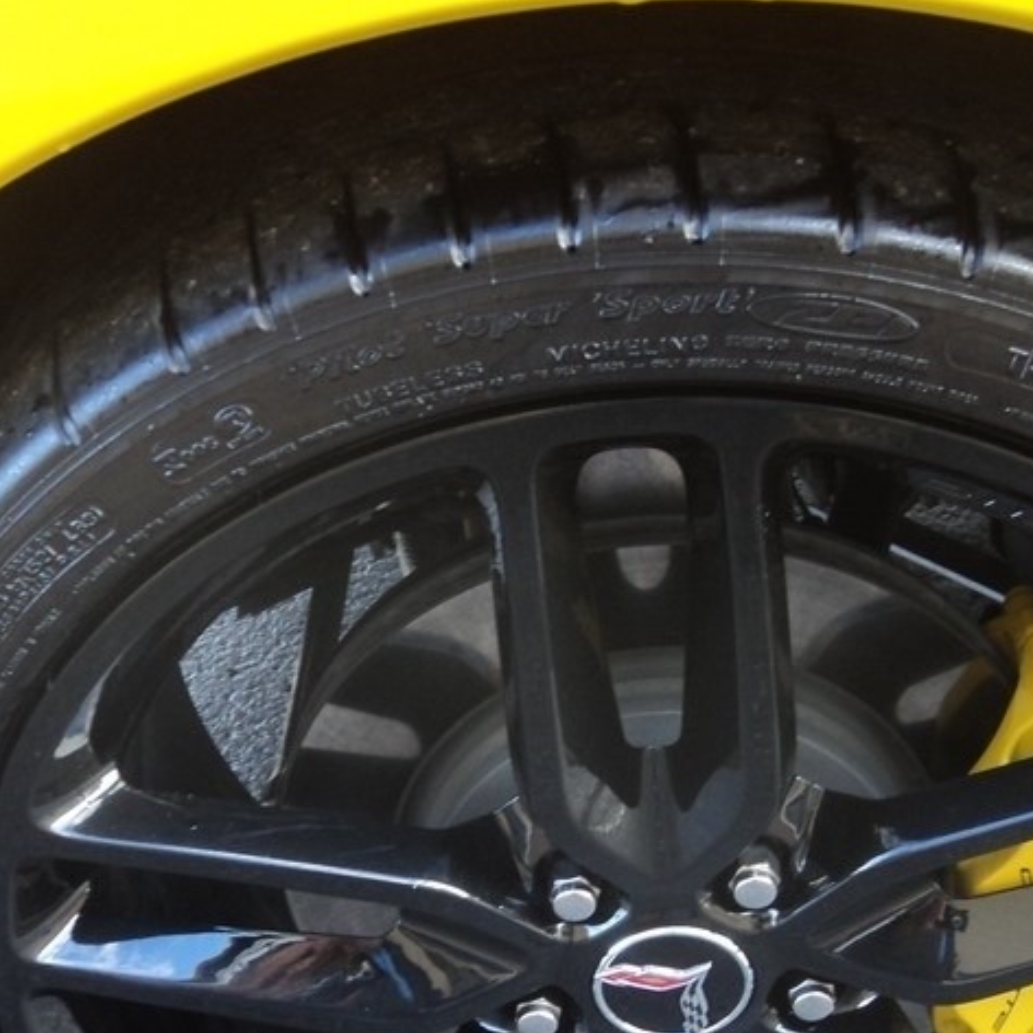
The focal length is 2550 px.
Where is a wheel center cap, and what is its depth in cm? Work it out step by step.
Position in the image: (672, 983)
Opposite edges: (592, 988), (751, 979)
Apparent span = sqrt((751 - 592)^2 + (988 - 979)^2) = 159 px
Physical span ≈ 6.6 cm
Depth = focal length * physical span / apparent span = 2550 * 6.6 / 159 = 105.8 cm
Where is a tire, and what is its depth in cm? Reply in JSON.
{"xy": [662, 767], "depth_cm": 101.7}
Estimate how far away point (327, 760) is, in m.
1.16
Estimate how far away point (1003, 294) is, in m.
0.87
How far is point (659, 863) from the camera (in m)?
1.01
